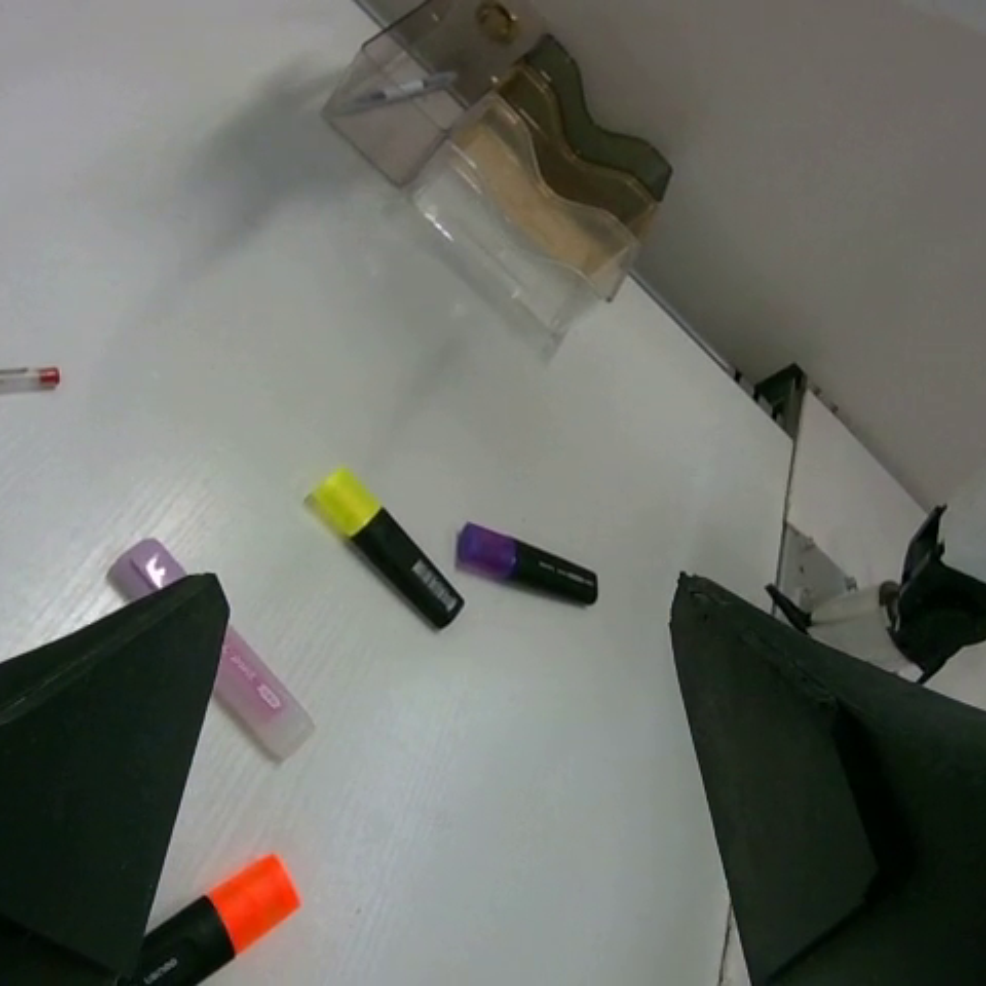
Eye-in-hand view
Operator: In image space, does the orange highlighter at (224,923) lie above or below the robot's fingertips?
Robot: Below.
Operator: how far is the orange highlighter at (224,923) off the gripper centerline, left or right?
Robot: Left by 3.6 inches.
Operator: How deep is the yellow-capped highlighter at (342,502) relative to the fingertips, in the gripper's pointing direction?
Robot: About 7.6 inches.
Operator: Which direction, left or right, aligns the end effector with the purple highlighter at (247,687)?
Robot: Left.
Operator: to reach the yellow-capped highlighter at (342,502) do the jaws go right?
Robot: No.
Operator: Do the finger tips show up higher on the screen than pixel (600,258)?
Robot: No.
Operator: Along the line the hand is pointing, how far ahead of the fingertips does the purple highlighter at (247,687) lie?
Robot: About 3.4 inches.
